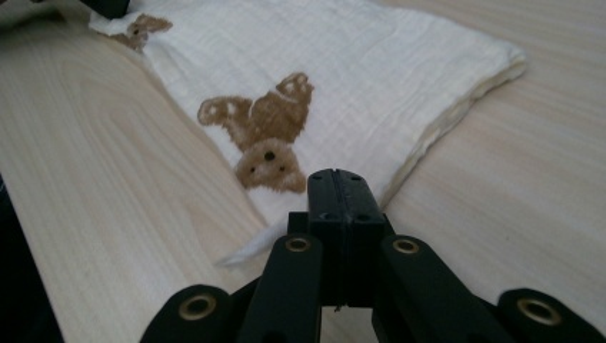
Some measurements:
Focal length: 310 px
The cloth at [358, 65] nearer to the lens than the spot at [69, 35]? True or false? True.
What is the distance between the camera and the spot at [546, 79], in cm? 15.6 cm.
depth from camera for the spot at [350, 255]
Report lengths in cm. 7.5 cm.
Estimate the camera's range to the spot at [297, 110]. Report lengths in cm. 16.9 cm.
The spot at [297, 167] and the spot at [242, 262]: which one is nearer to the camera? The spot at [242, 262].
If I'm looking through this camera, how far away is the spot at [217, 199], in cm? 14.7 cm.
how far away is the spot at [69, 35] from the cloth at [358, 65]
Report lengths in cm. 26.0 cm.
